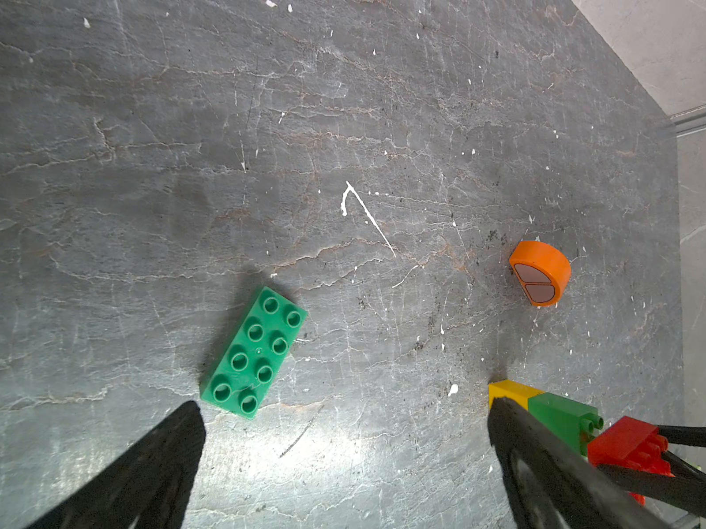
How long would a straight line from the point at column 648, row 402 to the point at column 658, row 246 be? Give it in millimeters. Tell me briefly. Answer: Somewhere around 256 mm.
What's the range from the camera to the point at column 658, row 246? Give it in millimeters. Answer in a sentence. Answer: I'd estimate 543 mm.
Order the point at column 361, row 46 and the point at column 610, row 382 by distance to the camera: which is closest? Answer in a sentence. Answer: The closer one is the point at column 361, row 46.
